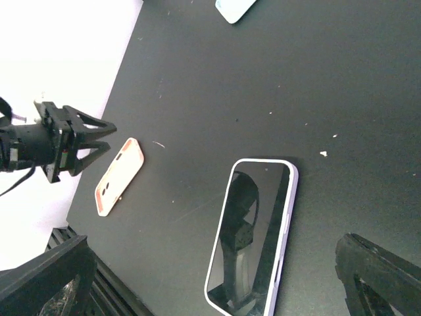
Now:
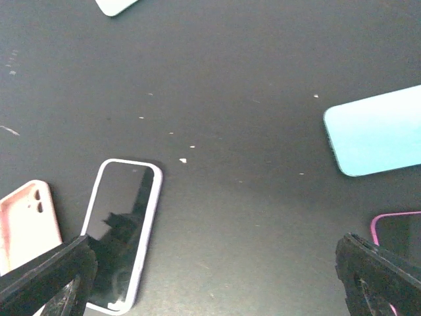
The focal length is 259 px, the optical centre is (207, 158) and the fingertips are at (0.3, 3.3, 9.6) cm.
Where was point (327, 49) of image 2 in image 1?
out of view
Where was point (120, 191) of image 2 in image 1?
[253, 191]
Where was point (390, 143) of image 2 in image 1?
out of view
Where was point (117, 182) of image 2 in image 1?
[249, 183]
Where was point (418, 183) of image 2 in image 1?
out of view
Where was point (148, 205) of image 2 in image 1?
[285, 207]
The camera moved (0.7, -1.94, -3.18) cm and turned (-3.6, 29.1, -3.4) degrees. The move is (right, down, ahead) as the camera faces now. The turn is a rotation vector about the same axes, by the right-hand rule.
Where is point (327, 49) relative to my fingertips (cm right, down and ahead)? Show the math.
In image 1: out of view, so can't triangulate
Depth by eye ≈ 27.5 cm
Right of the camera ≈ 12.9 cm
Down from the camera ≈ -11.8 cm
Offset = (right, down, depth) - fingertips = (12.9, -11.8, 27.5) - (0.3, 3.3, 9.6) = (12.6, -15.1, 17.9) cm
Between the fingers? no
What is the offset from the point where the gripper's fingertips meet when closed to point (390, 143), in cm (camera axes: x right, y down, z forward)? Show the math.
In image 1: out of view, so can't triangulate
Depth by eye ≈ 22.8 cm
Right of the camera ≈ 16.3 cm
Down from the camera ≈ -1.4 cm
Offset = (right, down, depth) - fingertips = (16.3, -1.4, 22.8) - (0.3, 3.3, 9.6) = (16.0, -4.7, 13.2) cm
Between the fingers? no
